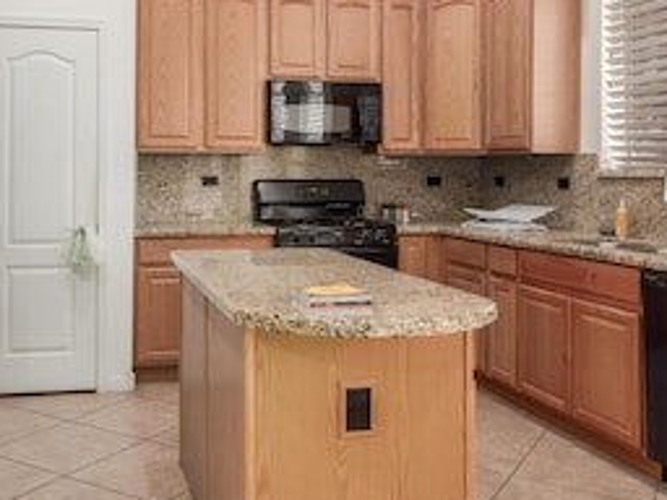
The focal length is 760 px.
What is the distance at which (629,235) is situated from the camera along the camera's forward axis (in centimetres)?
423

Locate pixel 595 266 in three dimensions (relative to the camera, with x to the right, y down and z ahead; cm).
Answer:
(113, 6, 355)

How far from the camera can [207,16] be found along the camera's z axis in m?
4.59

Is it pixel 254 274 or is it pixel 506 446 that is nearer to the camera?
pixel 254 274

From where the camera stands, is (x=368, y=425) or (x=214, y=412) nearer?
(x=368, y=425)

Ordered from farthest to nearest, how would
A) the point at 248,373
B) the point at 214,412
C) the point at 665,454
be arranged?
the point at 665,454 → the point at 214,412 → the point at 248,373

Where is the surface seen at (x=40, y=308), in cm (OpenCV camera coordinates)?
(-166, 33, 418)

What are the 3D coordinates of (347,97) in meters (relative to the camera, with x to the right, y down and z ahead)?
(0.08, -1.01, 4.95)

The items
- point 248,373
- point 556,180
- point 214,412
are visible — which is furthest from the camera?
point 556,180

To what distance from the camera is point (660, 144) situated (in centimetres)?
411

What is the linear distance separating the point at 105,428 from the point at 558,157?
3.08 m

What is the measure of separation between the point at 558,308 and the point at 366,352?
206 cm

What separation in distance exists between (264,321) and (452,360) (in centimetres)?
55

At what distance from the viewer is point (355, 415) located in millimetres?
2022

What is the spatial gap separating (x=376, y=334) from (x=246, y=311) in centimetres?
32

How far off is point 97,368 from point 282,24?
2.41m

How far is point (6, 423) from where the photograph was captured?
3.73m

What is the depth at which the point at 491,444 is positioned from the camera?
3775 millimetres

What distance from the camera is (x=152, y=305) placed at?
4455mm

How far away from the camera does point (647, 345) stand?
3281 mm

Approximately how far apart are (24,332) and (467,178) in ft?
10.5

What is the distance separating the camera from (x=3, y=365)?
4.13 m

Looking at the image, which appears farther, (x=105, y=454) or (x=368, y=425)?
(x=105, y=454)
